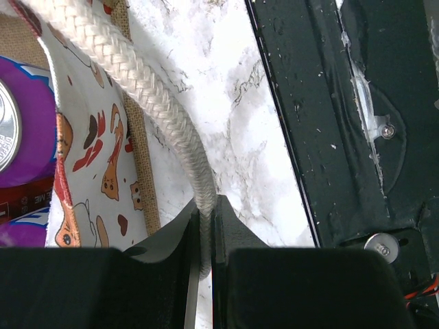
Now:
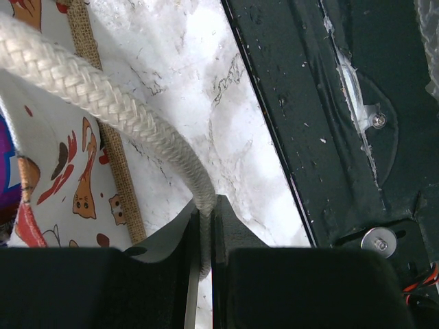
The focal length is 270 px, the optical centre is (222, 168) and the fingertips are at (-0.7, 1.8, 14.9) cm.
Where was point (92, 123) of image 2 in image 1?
[121, 112]
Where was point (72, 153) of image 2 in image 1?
[101, 130]
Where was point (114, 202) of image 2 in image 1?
[134, 189]
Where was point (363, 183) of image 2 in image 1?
[369, 190]
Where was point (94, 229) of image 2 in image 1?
[116, 210]
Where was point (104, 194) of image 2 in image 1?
[127, 179]
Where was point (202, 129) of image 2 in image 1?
[220, 127]
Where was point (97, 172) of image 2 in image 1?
[122, 158]
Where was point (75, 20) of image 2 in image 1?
[116, 21]
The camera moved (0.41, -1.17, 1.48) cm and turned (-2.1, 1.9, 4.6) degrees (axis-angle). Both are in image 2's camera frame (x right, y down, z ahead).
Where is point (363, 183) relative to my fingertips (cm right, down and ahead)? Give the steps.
In image 1: (369, 190)
Lens distortion: small
With the camera's turn undone = (369, 190) rotated by (2.1, -1.9, -4.6) degrees = (358, 169)
Parallax in y = 169 - 183 = -14 px
Pixels from centre = 169 - 168 = 1 px
Depth = (focal length * move down - pixels from centre * move ahead) / parallax = (270 * (-1.17) - 1 * 1.48) / (-14) = (-315.9 - 1.48) / (-14) = -317.38 / (-14) = 22.7 cm
Right of the camera = (x - centre x) * depth / focal length = (363 - 222) * 22.7 / 270 = 11.9 cm
Down from the camera = (y - centre y) * depth / focal length = (183 - 168) * 22.7 / 270 = 1.3 cm
From the fingertips = (right, down, depth) - fingertips = (11.9, 1.3, 22.7) - (-0.7, 1.8, 14.9) = (12.6, -0.5, 7.8) cm
If I closed now, would that point be between the fingertips? no
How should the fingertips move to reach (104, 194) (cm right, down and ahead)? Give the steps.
In image 1: (127, 179)
Lens distortion: small
With the camera's turn undone = (127, 179) rotated by (2.1, -1.9, -4.6) degrees = (118, 177)
Parallax in y = 177 - 194 = -17 px
Pixels from centre = 177 - 168 = 9 px
Depth = (focal length * move down - pixels from centre * move ahead) / parallax = (270 * (-1.17) - 9 * 1.48) / (-17) = (-315.9 - 13.32) / (-17) = -329.22 / (-17) = 19.4 cm
Right of the camera = (x - centre x) * depth / focal length = (104 - 222) * 19.4 / 270 = -8.5 cm
Down from the camera = (y - centre y) * depth / focal length = (194 - 168) * 19.4 / 270 = 1.9 cm
From the fingertips = (right, down, depth) - fingertips = (-8.5, 1.9, 19.4) - (-0.7, 1.8, 14.9) = (-7.8, 0.1, 4.5) cm
If I closed now, would that point be between the fingertips? no
